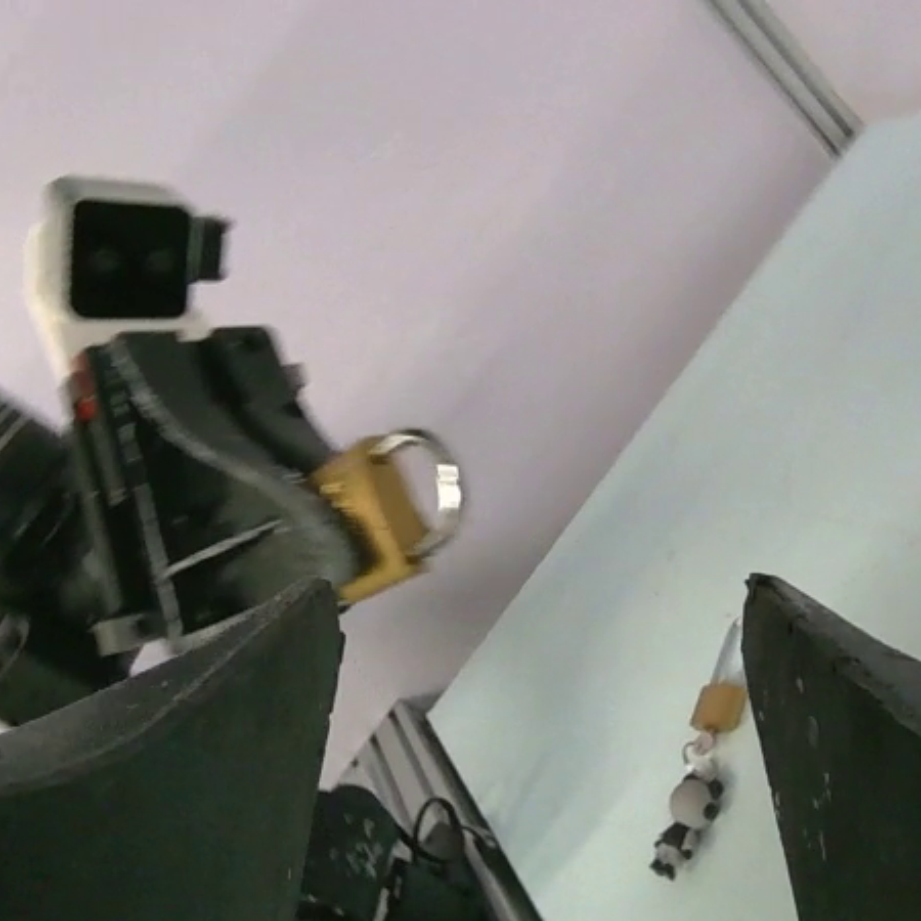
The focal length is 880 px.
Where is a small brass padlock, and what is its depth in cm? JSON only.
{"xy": [359, 479], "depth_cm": 21.7}
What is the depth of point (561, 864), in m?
0.553
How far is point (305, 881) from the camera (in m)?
0.484
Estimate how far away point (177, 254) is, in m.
0.301
